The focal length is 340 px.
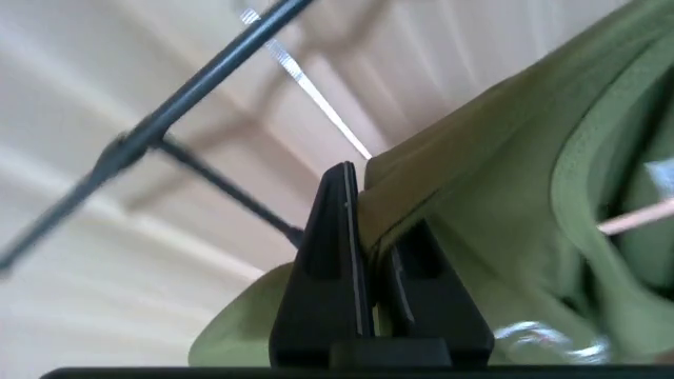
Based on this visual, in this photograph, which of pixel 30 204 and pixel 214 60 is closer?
pixel 214 60

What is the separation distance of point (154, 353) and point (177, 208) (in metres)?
0.674

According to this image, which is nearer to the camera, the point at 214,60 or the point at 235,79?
the point at 214,60

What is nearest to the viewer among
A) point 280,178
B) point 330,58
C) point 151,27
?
point 151,27

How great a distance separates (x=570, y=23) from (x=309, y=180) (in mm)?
630

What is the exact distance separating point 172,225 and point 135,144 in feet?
1.222

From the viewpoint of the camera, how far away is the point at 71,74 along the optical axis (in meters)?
0.479

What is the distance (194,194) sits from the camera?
0.720m

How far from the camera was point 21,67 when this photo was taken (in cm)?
45.6

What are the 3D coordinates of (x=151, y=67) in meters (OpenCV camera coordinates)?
(-0.274, -0.183, 0.516)

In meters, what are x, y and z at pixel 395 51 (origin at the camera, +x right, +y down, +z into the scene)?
(0.109, -0.250, 0.623)

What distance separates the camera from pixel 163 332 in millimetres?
1033

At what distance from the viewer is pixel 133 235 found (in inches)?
29.05

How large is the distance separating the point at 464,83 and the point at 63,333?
1139mm

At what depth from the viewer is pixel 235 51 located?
0.361 m

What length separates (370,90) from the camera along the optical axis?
69.7 cm

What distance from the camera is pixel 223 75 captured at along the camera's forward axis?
0.372 meters

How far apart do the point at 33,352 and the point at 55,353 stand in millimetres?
51

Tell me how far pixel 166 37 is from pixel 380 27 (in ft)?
1.109

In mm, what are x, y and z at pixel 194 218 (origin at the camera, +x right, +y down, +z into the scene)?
(-302, 61, 746)

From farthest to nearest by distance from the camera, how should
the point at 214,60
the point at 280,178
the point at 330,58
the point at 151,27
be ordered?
the point at 280,178, the point at 330,58, the point at 151,27, the point at 214,60

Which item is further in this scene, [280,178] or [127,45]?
[280,178]

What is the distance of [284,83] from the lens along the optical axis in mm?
579
